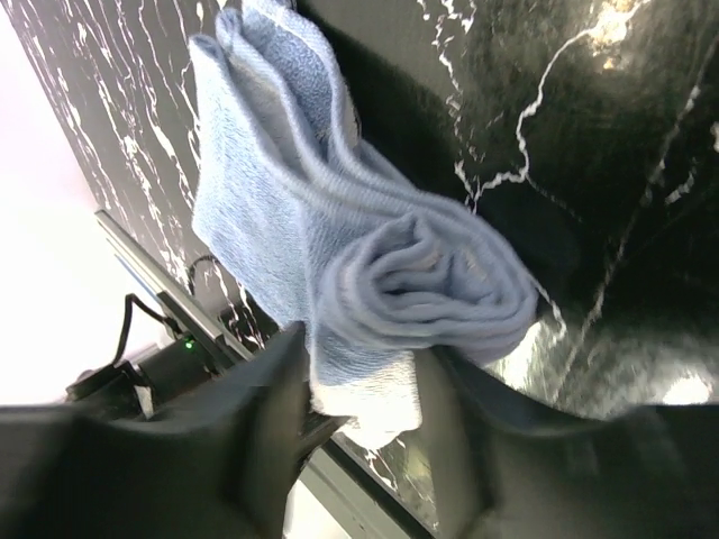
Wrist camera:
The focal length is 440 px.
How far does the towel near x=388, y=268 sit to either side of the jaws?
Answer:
It's 0.8 cm to the right.
